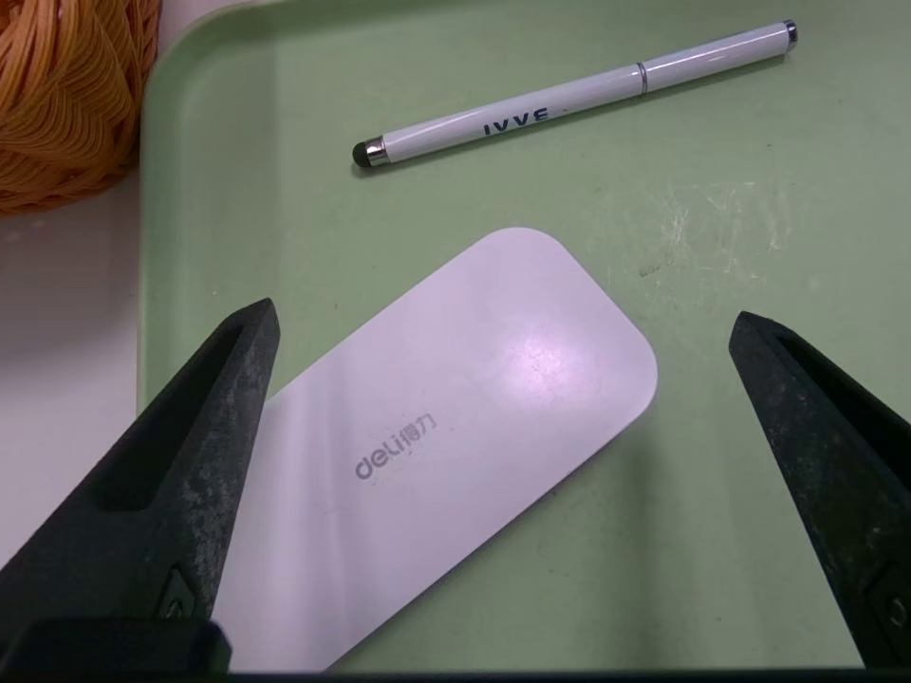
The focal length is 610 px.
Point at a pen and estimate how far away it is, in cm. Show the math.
Pixel: (769, 41)
Opposite edges: (354, 158), (796, 34)
Size in pixels = sqrt((796 - 354)**2 + (158 - 34)**2) = 459 px
Actual size ~ 13.8 cm
Depth = focal length * actual size / size in pixels = 610 * 13.8 / 459 = 18.3 cm
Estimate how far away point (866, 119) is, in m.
0.18
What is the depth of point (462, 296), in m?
0.16
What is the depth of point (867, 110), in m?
0.18
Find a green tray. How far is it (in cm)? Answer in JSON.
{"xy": [824, 191], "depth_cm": 17.7}
